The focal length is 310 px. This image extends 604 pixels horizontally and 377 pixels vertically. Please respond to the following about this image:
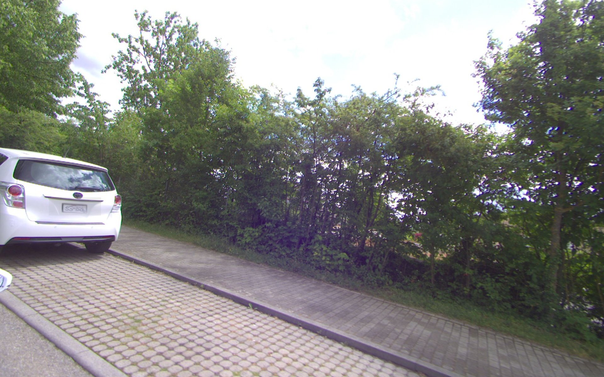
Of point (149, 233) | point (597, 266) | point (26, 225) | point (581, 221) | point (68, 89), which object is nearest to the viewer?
point (26, 225)

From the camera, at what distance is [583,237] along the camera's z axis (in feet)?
17.8

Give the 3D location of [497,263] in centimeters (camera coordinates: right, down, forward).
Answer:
(383, 126, 613)

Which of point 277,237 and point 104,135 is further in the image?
point 104,135

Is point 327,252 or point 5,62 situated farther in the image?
point 5,62

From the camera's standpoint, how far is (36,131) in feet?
48.5

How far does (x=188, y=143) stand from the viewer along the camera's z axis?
9092mm

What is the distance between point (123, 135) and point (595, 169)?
13613 mm

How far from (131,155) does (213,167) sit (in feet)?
15.2

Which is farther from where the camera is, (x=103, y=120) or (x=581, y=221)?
(x=103, y=120)

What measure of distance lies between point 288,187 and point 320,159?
1.22 metres

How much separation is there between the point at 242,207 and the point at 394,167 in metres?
4.01

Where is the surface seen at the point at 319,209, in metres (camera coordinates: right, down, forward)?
(0.41, 0.31, 7.86)

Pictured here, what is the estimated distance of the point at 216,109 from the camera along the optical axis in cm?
877

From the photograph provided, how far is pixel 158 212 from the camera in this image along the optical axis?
33.2 ft

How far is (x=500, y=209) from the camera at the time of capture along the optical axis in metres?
6.13

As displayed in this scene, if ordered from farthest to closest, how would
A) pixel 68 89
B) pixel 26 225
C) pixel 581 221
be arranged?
pixel 68 89, pixel 581 221, pixel 26 225

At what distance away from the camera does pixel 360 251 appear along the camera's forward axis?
6.98 metres

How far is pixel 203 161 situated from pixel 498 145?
25.3 ft

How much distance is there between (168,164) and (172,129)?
1.31m

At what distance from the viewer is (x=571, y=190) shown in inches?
196

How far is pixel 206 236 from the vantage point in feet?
28.6

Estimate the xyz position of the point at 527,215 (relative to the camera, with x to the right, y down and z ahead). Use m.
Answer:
(3.96, 0.31, 5.47)
